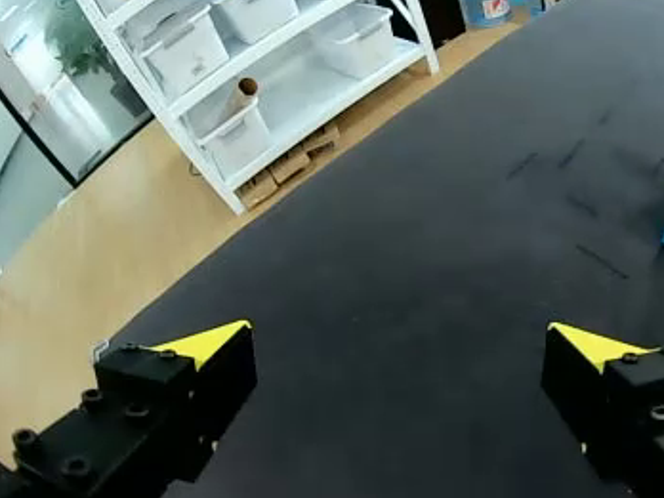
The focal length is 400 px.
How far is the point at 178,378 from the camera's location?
0.077 metres

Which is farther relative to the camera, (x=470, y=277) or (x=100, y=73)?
(x=100, y=73)

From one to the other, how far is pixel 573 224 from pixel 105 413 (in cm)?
34.7

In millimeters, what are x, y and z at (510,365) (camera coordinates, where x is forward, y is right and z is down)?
(267, 126, 90)

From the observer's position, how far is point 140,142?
2.716 m

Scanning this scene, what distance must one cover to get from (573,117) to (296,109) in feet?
4.835

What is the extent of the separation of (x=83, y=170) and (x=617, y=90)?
3.422 meters

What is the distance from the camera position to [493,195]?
1.161 feet

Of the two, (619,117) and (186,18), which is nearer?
(619,117)

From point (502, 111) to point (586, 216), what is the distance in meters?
0.176

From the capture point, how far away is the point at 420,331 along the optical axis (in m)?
0.315

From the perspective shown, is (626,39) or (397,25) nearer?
(626,39)

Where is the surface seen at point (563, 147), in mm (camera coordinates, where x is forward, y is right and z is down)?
(346, 232, -97)

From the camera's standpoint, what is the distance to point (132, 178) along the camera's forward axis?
240.5 centimetres

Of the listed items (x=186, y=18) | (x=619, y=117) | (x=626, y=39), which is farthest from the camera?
(x=186, y=18)

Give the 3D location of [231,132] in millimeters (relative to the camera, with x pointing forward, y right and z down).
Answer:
(1502, -404, -441)

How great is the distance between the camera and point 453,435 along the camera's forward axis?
258mm

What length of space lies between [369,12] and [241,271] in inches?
60.24

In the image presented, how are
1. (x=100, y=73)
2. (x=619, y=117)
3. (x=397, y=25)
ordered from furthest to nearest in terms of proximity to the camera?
(x=100, y=73) → (x=397, y=25) → (x=619, y=117)

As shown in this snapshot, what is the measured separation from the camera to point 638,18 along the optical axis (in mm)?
398

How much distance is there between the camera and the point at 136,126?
9.187 feet

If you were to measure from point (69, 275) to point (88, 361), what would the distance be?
0.751 metres

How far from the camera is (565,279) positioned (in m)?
0.279
